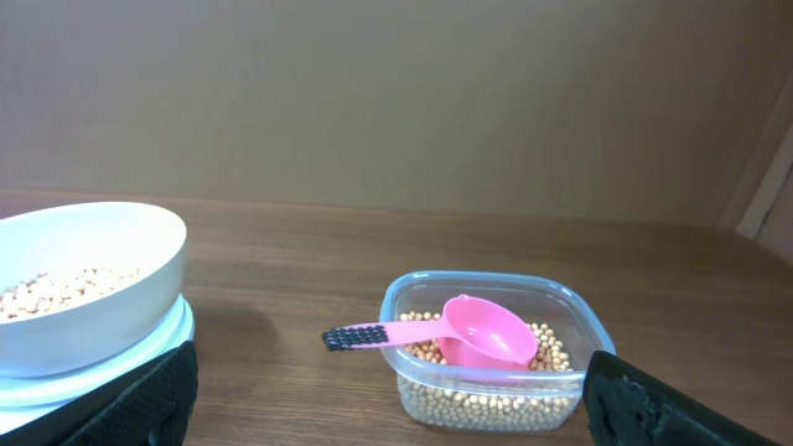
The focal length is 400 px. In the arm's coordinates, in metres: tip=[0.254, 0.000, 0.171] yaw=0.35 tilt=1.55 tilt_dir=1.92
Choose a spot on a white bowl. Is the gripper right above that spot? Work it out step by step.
White bowl: pixel (92, 234)
Where the gripper would land: below the image
Gap right in the image ≈ -0.266 m
Gap up in the image ≈ 0.244 m
Image right, in the arm's axes = (cos(yaw), sin(yaw)) = (cos(0.35), sin(0.35)) = (0.939, 0.343)
Image up, in the arm's axes = (-sin(yaw), cos(yaw)) = (-0.343, 0.939)
Move = gap right × image right + gap up × image up = -0.266 × (0.939, 0.343) + 0.244 × (-0.343, 0.939) = (-0.333, 0.138) m
Target = tip + move = (0.254, 0.000) + (-0.333, 0.138) = (-0.079, 0.138) m
Length of the move = √((-0.333)² + 0.138²) = 0.360 m
Lined up (within 0.02 m)? 0.360 ≥ 0.02, so no
